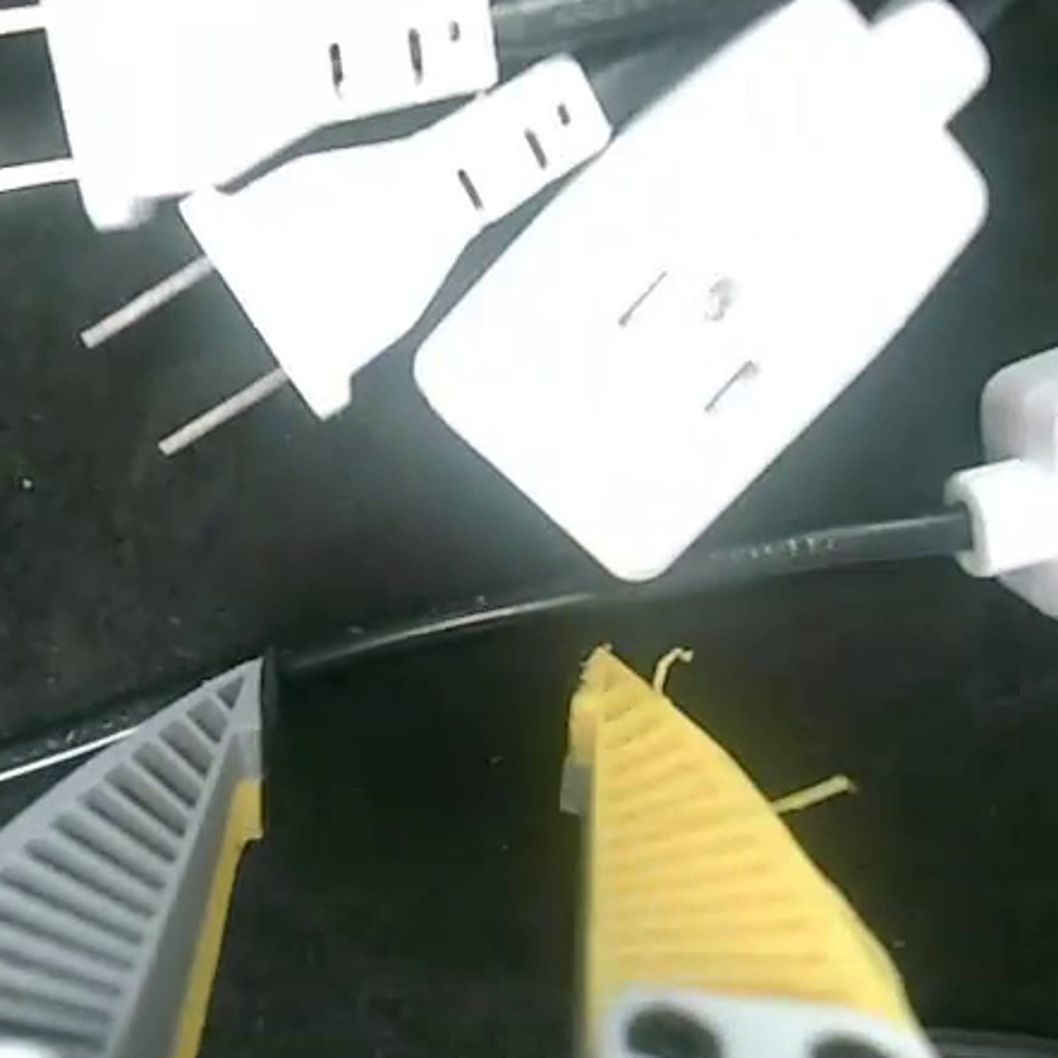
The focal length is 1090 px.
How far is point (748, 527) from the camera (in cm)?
12.7
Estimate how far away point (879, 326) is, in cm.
10.3
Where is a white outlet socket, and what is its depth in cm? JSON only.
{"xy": [695, 298], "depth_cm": 10.2}
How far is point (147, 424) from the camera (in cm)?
11.8
